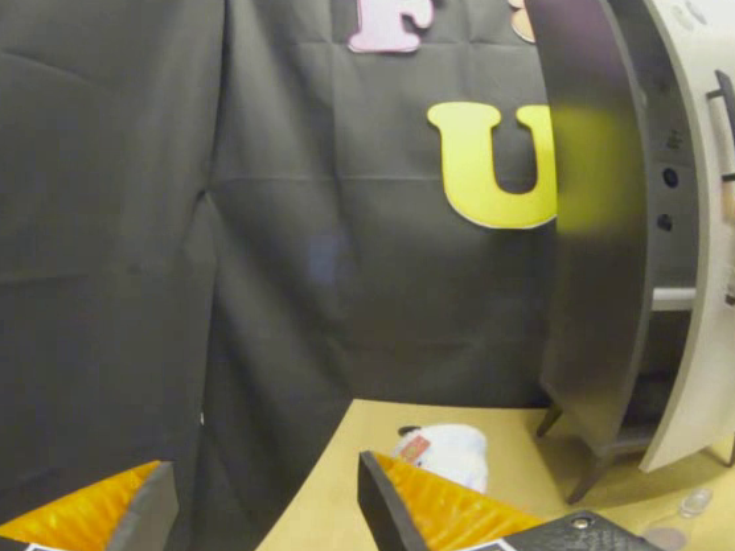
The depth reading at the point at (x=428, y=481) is 133 mm.
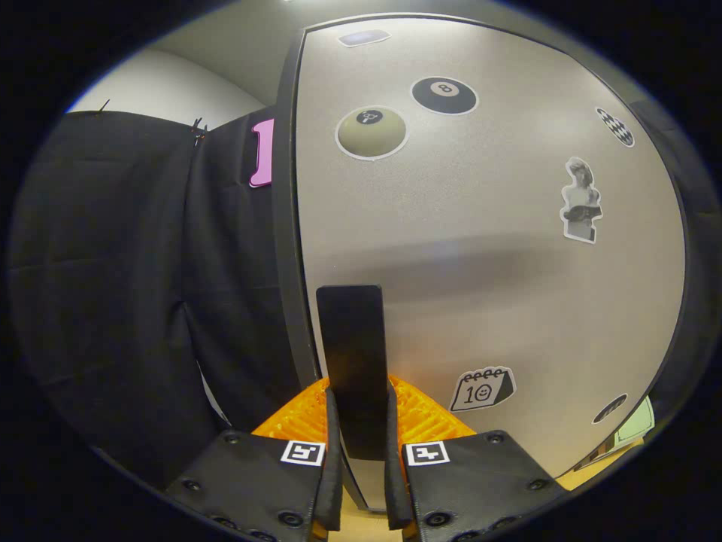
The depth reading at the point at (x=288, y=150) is 144 mm.
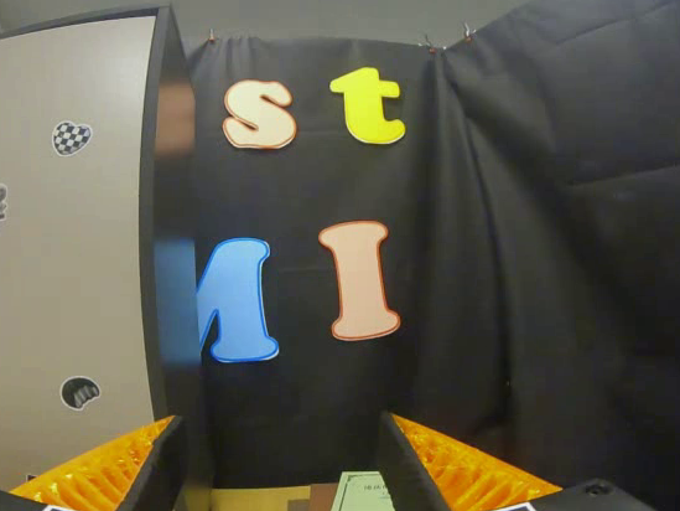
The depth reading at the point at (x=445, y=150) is 1090 mm.
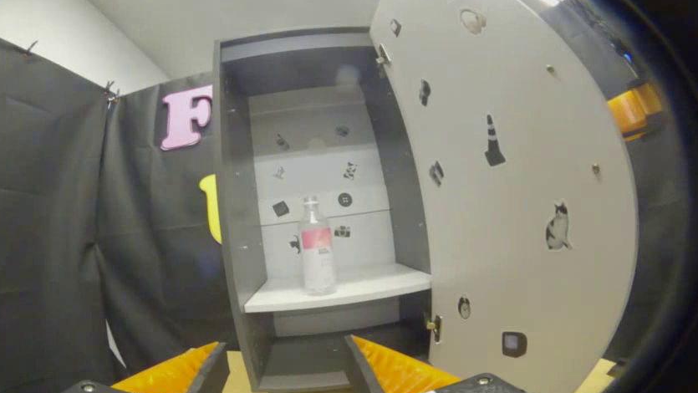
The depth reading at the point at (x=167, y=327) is 778 mm.
